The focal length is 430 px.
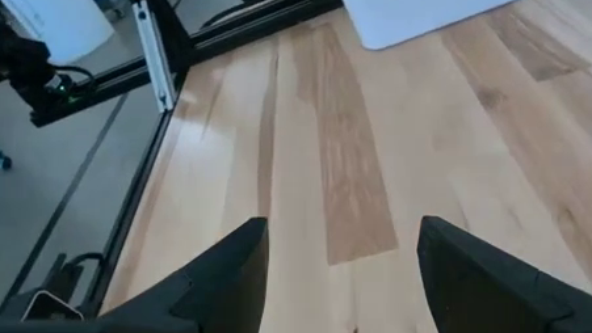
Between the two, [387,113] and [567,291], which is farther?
[387,113]

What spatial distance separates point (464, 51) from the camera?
388 millimetres

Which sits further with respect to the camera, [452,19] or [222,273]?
[452,19]

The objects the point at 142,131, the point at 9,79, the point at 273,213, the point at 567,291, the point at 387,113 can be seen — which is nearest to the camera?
the point at 567,291

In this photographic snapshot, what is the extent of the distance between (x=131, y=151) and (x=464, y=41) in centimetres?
39.0

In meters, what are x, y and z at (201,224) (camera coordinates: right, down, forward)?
(-0.079, 0.049, 0.358)

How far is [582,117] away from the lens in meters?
0.28

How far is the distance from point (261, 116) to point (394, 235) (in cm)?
22.1

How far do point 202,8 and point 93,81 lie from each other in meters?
0.24

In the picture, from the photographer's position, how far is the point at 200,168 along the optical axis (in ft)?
1.38

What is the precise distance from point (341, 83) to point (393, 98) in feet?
0.23

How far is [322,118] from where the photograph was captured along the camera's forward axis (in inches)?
15.71

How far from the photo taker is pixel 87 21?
3.80 m

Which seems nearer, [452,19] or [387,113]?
[387,113]

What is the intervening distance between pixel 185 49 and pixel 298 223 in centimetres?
39.8

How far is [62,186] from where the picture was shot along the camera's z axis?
7.669ft

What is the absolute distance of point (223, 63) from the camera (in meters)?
0.59

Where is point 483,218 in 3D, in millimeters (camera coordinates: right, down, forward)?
(115, 32, 256)

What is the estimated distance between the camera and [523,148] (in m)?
0.28

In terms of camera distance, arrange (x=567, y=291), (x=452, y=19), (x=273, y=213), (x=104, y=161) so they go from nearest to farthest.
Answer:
(x=567, y=291), (x=273, y=213), (x=452, y=19), (x=104, y=161)

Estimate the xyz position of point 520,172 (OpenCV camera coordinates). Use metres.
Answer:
(0.145, 0.004, 0.270)

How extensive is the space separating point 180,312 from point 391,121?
318 mm

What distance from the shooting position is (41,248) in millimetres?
1973
